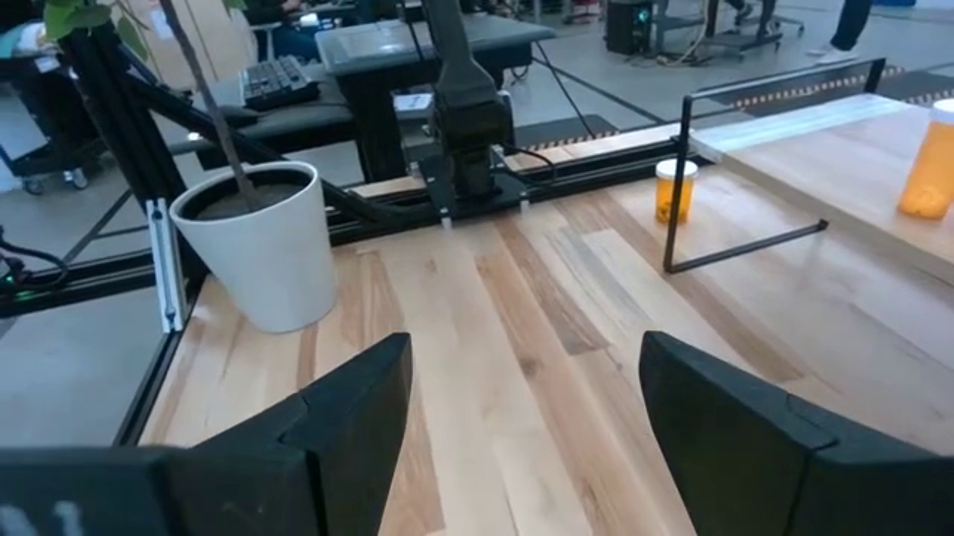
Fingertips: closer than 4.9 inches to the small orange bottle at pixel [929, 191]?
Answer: no
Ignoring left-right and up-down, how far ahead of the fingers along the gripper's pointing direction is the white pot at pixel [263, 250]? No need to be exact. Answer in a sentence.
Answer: In the pointing direction, the distance still to close between the jaws and the white pot is 12 inches.
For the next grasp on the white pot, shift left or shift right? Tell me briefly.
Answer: The white pot lies to the gripper's left.
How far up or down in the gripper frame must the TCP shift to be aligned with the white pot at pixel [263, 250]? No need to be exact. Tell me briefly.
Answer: It's 3 inches down in the gripper's frame.
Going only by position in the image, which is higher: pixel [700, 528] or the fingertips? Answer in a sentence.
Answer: In the image, the fingertips appear higher than pixel [700, 528].
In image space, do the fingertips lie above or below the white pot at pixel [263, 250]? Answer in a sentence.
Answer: The fingertips appear below the white pot at pixel [263, 250] in the picture.
